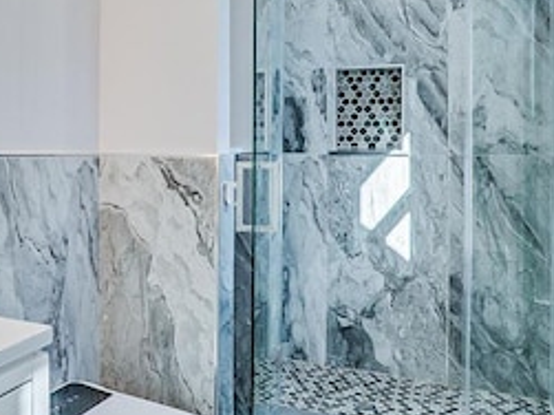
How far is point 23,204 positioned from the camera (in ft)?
5.48

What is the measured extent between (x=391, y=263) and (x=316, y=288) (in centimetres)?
39

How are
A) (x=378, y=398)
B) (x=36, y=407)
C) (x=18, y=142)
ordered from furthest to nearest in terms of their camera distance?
1. (x=378, y=398)
2. (x=18, y=142)
3. (x=36, y=407)

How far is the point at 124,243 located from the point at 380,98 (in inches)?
68.5

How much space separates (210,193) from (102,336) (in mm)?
623

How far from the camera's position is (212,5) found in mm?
1927

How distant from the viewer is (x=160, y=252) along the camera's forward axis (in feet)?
6.62

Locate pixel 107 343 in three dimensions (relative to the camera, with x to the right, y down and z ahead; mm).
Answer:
(-578, 452, 2090)

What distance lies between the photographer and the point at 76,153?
6.30 feet

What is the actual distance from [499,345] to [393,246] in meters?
0.61

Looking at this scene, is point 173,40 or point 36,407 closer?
point 36,407

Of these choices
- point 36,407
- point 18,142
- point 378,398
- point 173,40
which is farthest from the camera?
point 378,398

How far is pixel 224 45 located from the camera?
2.00m

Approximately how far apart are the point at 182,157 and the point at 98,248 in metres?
0.42

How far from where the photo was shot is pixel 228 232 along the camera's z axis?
2.07m

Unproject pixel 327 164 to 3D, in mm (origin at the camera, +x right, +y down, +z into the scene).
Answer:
(233, -235, 3389)

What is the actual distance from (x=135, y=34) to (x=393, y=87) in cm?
162

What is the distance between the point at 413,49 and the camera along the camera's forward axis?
322 centimetres

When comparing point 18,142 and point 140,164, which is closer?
point 18,142

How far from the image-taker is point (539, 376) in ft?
10.1

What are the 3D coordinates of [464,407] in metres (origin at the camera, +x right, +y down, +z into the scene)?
(0.75, 0.83, 3.03)

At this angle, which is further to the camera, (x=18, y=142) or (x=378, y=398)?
(x=378, y=398)

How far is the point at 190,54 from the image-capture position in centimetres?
196
